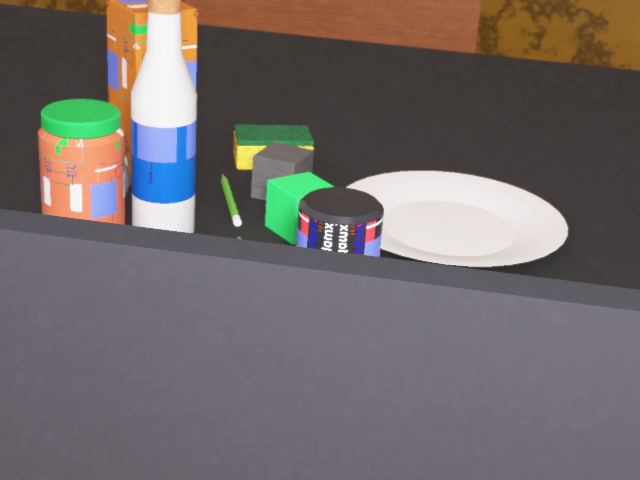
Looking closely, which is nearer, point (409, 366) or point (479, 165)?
point (409, 366)

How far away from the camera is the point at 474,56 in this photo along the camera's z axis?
171.2cm

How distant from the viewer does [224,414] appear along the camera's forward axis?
494 mm

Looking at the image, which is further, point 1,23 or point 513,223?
point 1,23

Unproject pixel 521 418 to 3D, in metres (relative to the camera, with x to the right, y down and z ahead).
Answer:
(0.088, 0.078, 0.470)

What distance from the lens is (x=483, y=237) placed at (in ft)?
3.531

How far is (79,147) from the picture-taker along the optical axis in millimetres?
921

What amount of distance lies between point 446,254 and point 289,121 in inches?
15.92

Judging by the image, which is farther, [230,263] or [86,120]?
[86,120]

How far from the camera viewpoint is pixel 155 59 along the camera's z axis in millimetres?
965

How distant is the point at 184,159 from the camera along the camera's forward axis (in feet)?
3.283

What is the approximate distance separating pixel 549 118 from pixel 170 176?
64.2cm

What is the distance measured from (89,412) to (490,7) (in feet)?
9.628

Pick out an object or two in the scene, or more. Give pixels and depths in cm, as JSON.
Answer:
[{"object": "pencil", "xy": [231, 202], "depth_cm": 110.5}, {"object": "bottle", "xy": [163, 127], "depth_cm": 97.8}]

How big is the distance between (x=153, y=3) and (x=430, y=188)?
0.376 m

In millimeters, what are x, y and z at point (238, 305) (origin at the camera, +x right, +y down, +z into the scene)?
(-35, 28, 469)

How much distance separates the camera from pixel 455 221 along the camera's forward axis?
1108 mm

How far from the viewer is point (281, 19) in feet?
8.960
